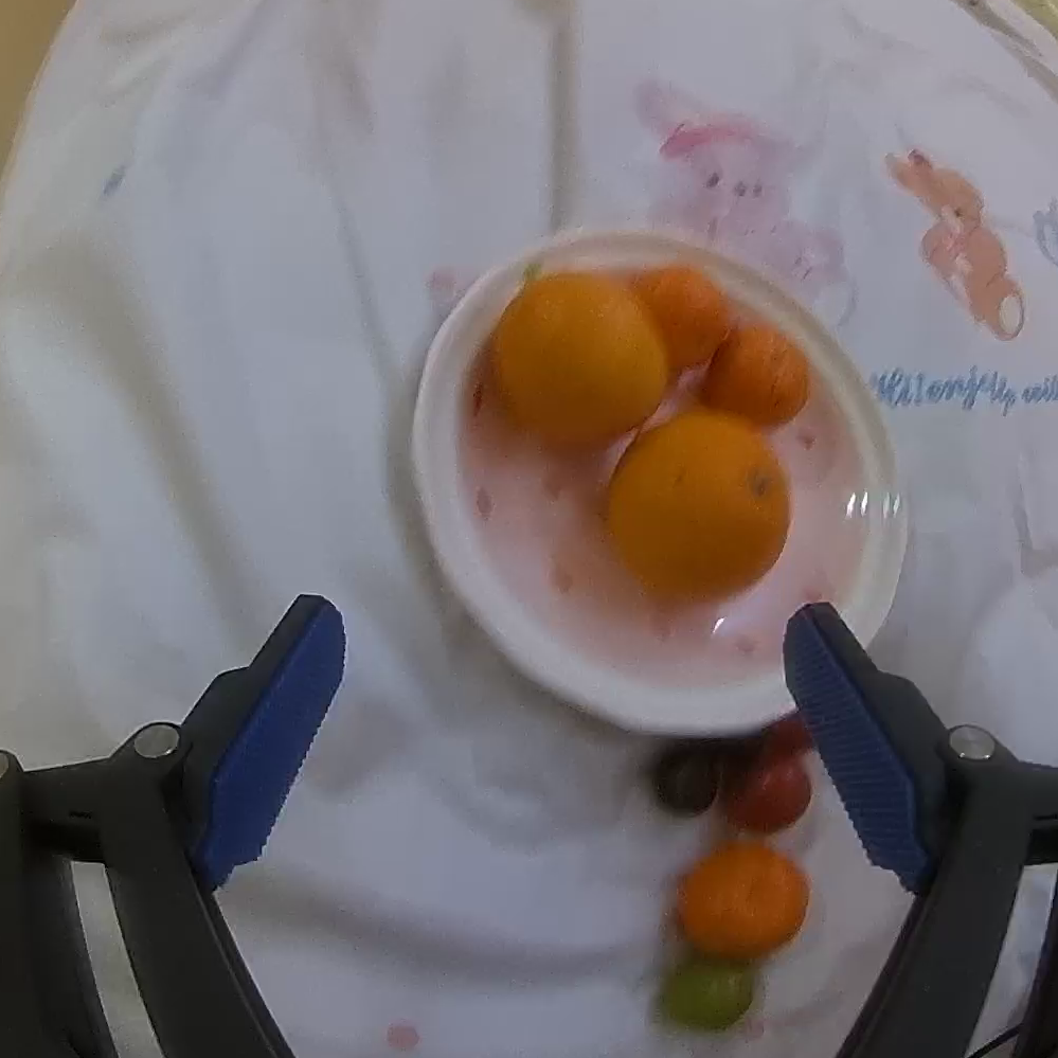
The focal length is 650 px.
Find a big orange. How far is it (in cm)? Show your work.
Position in the image: (578, 350)
Edges: (543, 276), (611, 440)
Size in pixels = sqrt((611 - 543)^2 + (440 - 276)^2) = 178 px
Physical size ≈ 5.9 cm
Distance from the camera = focal length * physical size / size in pixels = 650 * 5.9 / 178 = 21.5 cm
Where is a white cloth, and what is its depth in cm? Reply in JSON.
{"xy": [408, 25], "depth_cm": 28.3}
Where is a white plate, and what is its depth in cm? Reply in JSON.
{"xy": [602, 684], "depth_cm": 19.2}
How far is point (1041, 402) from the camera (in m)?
0.322
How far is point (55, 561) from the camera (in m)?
0.154
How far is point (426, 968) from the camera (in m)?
0.148
